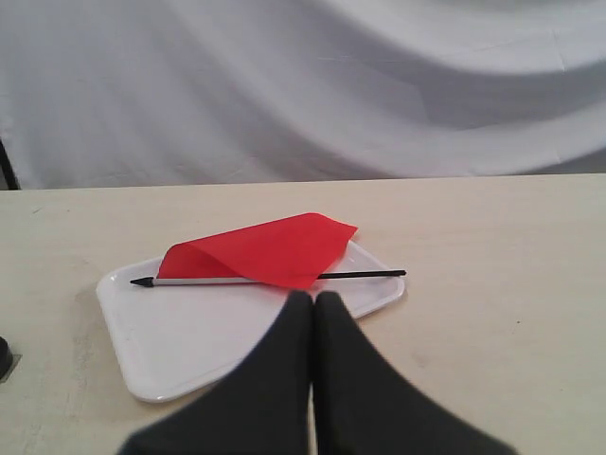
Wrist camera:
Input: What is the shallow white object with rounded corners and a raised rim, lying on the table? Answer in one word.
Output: Tray
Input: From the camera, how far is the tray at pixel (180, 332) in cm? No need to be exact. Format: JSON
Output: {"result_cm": 42}
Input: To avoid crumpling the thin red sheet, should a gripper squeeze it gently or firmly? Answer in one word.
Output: Gently
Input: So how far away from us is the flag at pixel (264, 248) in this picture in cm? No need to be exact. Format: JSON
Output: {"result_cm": 52}
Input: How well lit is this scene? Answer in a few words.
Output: Bright and evenly lit
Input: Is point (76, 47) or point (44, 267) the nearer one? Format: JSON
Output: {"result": "point (44, 267)"}
